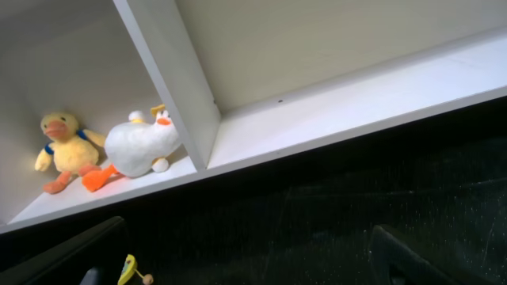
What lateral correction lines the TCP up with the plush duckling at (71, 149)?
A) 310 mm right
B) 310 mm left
B) 310 mm left

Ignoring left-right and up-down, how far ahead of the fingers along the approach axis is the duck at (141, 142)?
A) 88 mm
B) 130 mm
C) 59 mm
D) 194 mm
D) 194 mm

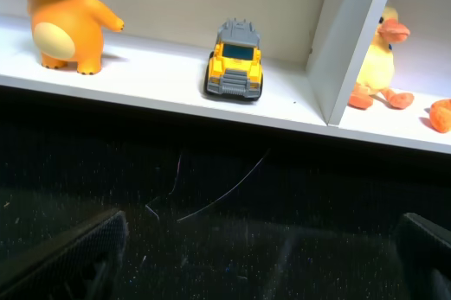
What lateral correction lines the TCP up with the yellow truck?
18 mm left

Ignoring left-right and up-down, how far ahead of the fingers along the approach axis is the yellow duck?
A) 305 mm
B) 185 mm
A) 305 mm

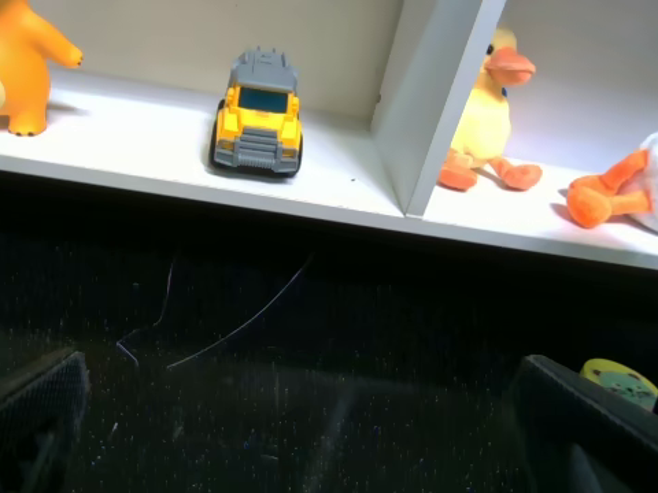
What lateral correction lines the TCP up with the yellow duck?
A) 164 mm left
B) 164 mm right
B) 164 mm right

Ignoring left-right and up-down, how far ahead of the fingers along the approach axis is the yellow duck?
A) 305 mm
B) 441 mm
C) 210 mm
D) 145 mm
A) 305 mm

